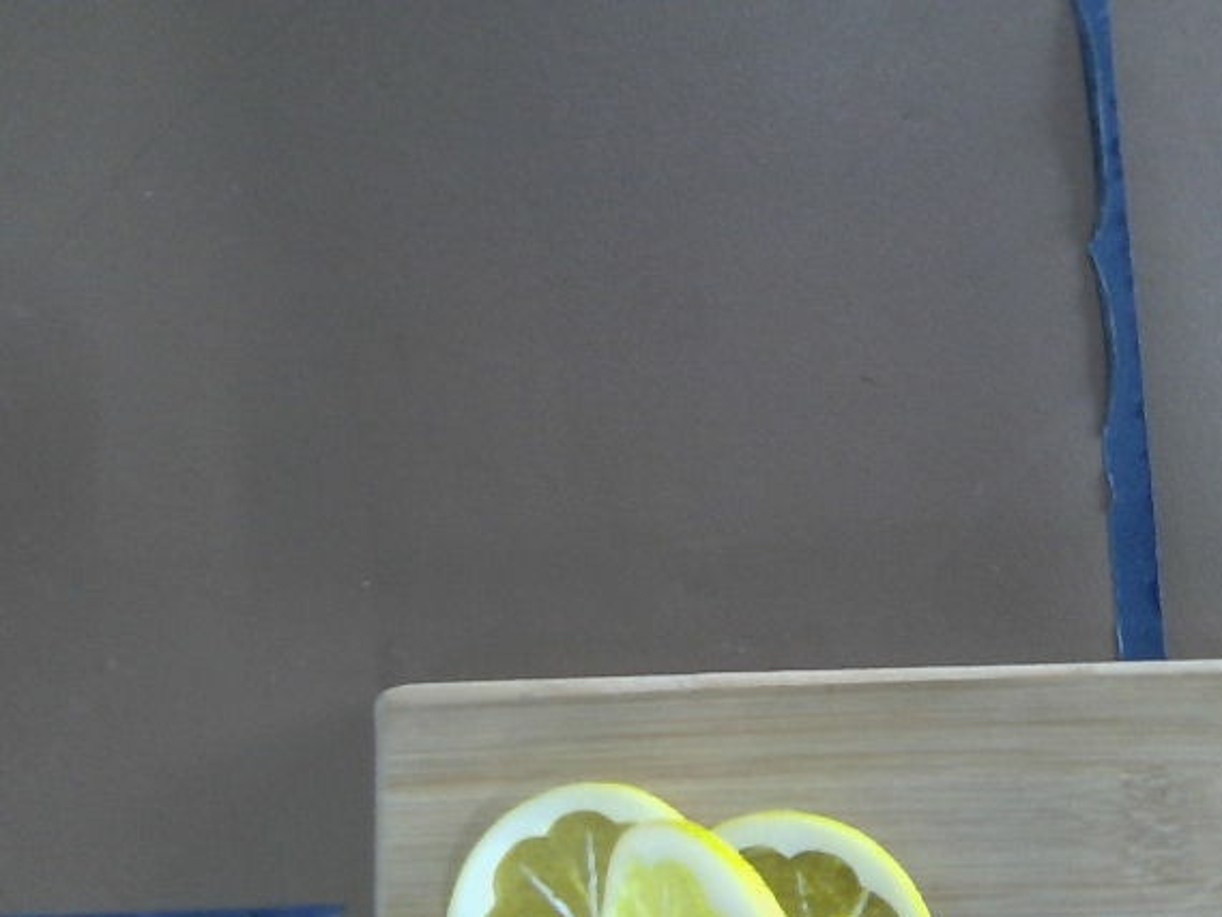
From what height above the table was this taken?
Around 22.4 centimetres

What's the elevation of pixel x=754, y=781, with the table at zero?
Around 1.6 centimetres

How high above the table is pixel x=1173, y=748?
Around 1.7 centimetres

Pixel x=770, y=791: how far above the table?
Around 1.6 centimetres

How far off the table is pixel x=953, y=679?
Around 1.6 centimetres

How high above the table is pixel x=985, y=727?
Around 1.6 centimetres

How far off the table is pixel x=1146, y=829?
Around 1.7 centimetres

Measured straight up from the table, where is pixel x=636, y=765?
Around 1.5 centimetres

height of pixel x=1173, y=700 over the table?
Around 1.7 centimetres

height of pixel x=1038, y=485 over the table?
Around 0.0 centimetres

